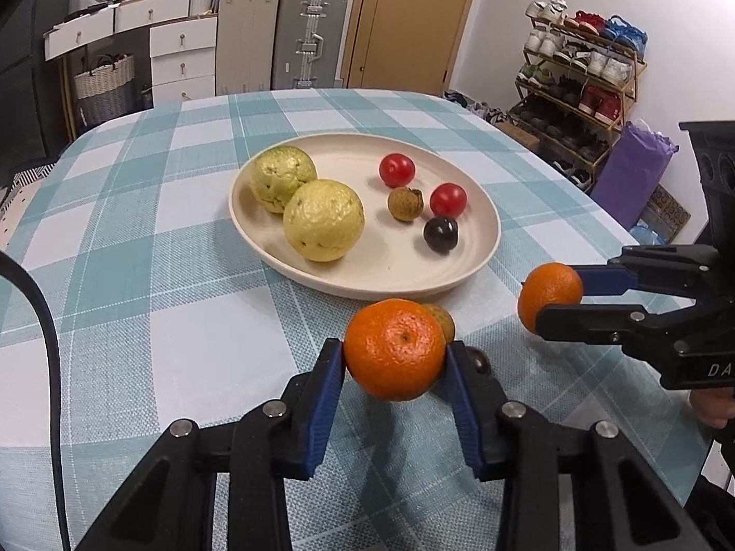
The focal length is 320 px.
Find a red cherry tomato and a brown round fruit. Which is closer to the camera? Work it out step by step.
Red cherry tomato: at (395, 168), depth ≈ 29.1 cm
Brown round fruit: at (404, 200), depth ≈ 25.4 cm
Comparison: 25.4 < 29.1
Answer: brown round fruit
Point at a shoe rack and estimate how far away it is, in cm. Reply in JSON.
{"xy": [615, 50], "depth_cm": 115.2}
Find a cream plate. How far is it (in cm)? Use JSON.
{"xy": [392, 261], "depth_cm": 22.8}
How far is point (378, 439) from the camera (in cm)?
14.1
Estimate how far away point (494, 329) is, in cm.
20.8
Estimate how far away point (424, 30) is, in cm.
201.3
